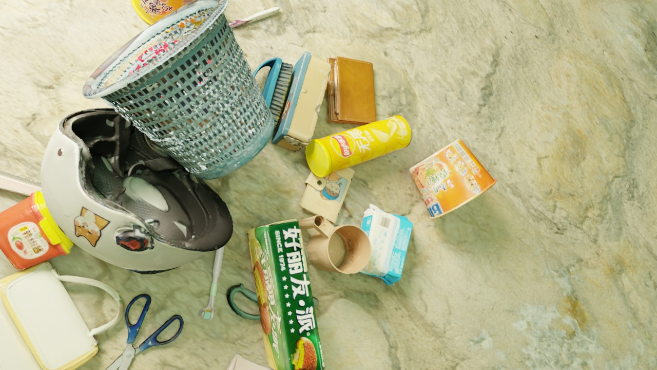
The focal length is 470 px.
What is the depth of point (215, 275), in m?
0.790
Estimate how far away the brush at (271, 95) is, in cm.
85.7
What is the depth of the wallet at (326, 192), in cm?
89.7
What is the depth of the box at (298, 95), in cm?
86.7
